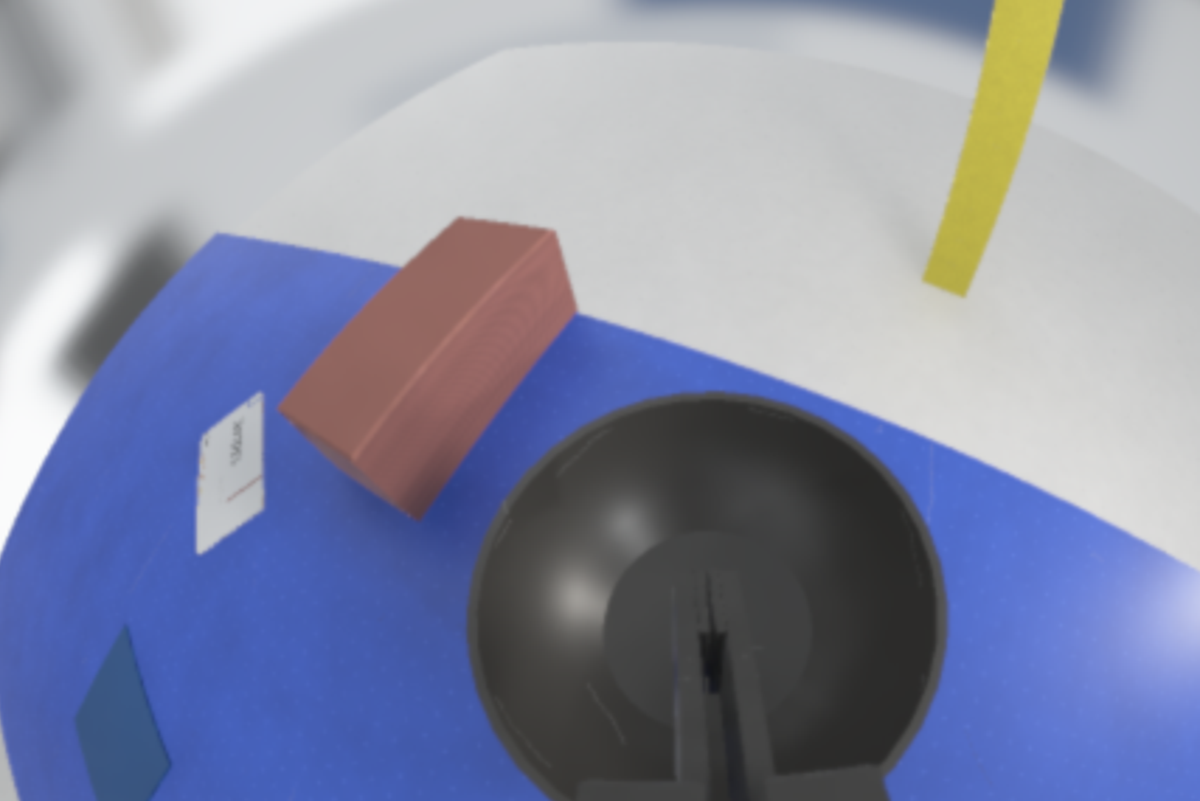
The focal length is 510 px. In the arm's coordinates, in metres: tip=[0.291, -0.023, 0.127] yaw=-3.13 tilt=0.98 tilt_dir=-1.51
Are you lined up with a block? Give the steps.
Block: at (434, 358)
Going straight down, the gripper lands at: (704, 651)
Offset right in the picture ≈ -0.084 m
Offset up in the picture ≈ 0.085 m
Picture right, in the arm's axes = (cos(yaw), sin(yaw)) = (cos(-3.13), sin(-3.13)) = (-1.000, -0.012)
Picture up, in the arm's axes = (-sin(yaw), cos(yaw)) = (0.012, -1.000)
Move = offset right × picture right + offset up × picture up = -0.084 × (-1.000, -0.012) + 0.085 × (0.012, -1.000) = (0.085, -0.084) m
Goal = tip + move = (0.291, -0.023) + (0.085, -0.084) = (0.376, -0.107) m
Length of the move = √(0.085² + (-0.084)²) = 0.120 m
Lined up (within 0.02 m)? 0.120 ≥ 0.02, so no
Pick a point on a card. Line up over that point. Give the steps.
Card: at (229, 473)
Going straight down, the gripper lands at: (704, 651)
Offset right in the picture ≈ -0.240 m
Offset up in the picture ≈ 0.074 m
Picture right, in the arm's axes = (cos(yaw), sin(yaw)) = (cos(-3.13), sin(-3.13)) = (-1.000, -0.012)
Picture up, in the arm's axes = (-sin(yaw), cos(yaw)) = (0.012, -1.000)
Move = offset right × picture right + offset up × picture up = -0.240 × (-1.000, -0.012) + 0.074 × (0.012, -1.000) = (0.241, -0.071) m
Goal = tip + move = (0.291, -0.023) + (0.241, -0.071) = (0.532, -0.094) m
Length of the move = √(0.241² + (-0.071)²) = 0.251 m
Lined up already (within 0.02 m)? 0.251 ≥ 0.02, so no
